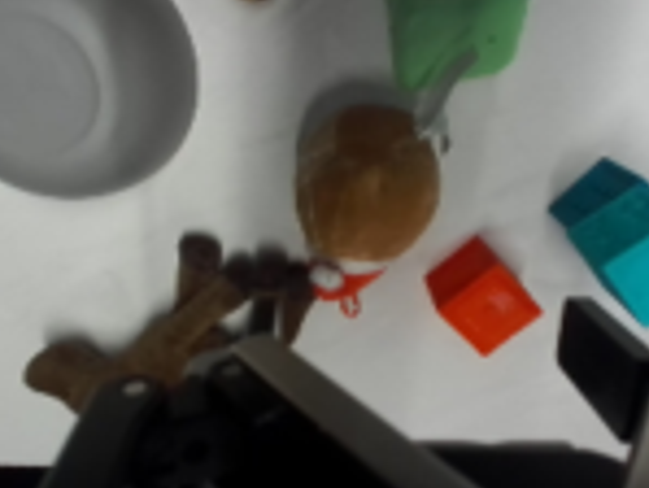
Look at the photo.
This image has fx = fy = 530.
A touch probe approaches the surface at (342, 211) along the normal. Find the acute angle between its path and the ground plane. 66°
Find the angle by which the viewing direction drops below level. 67°
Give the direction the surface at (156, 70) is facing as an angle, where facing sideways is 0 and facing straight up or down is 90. 44°
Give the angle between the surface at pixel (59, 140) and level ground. 11°
